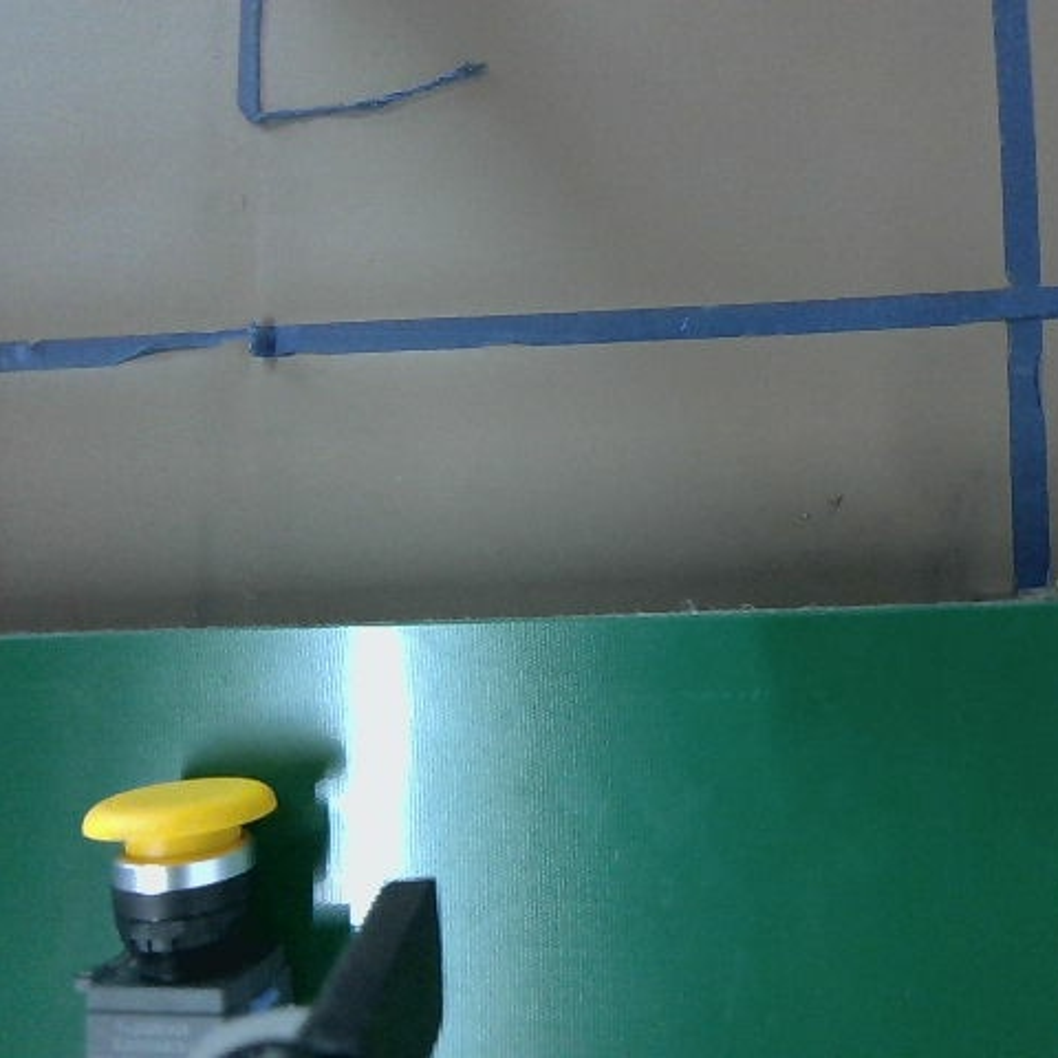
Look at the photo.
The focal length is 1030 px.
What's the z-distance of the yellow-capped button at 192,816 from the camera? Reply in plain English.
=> Seen from the camera, the yellow-capped button at 192,816 lies at a depth of 9.2 in.
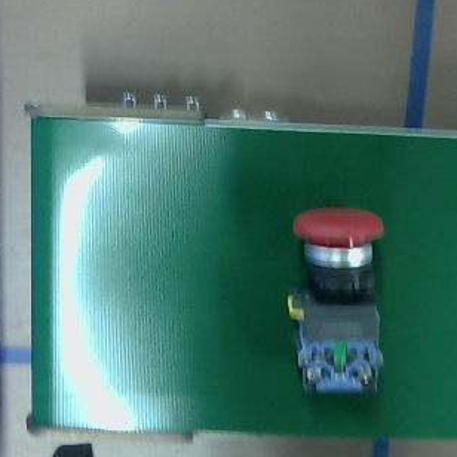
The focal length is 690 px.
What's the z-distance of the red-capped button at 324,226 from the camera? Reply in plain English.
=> Seen from the camera, the red-capped button at 324,226 lies at a depth of 12.1 in.
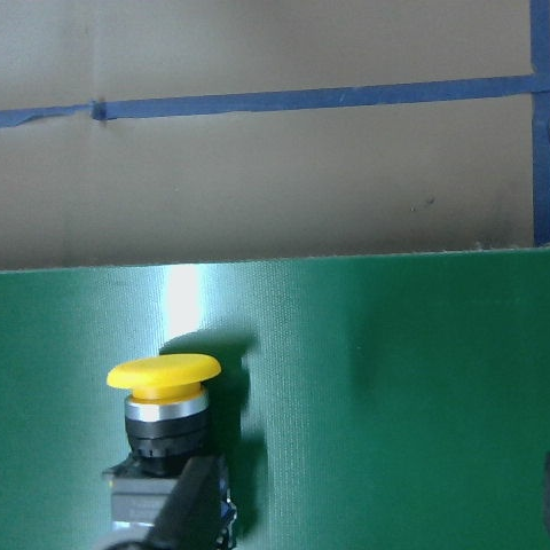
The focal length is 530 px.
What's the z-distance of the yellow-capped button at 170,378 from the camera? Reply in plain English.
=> Seen from the camera, the yellow-capped button at 170,378 lies at a depth of 7.8 in.
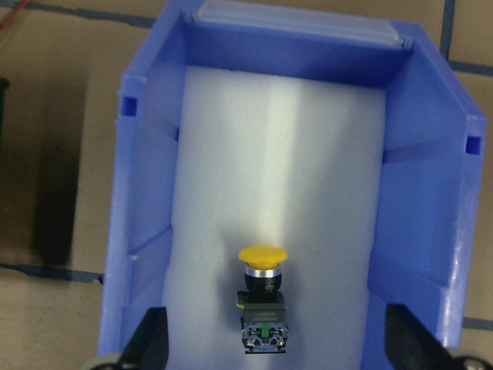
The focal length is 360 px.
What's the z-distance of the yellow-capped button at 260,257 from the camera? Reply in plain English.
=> Seen from the camera, the yellow-capped button at 260,257 lies at a depth of 11.0 in.
